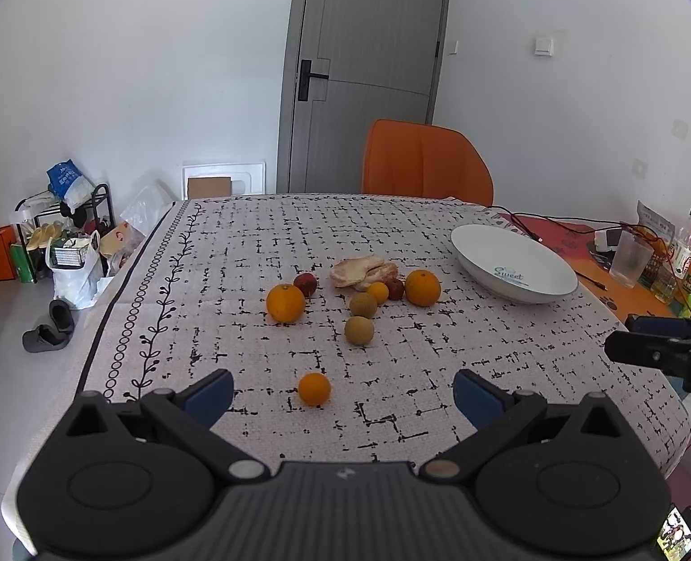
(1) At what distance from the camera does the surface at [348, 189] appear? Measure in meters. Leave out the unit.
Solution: 1.927
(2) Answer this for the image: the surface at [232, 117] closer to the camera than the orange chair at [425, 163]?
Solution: Nope.
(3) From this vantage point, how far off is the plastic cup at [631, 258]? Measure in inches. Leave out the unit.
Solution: 19.6
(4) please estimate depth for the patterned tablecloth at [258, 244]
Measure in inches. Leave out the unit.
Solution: 17.7
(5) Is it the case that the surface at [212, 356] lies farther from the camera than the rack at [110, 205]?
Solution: Nope.
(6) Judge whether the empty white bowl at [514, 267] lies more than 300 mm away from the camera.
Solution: Yep.
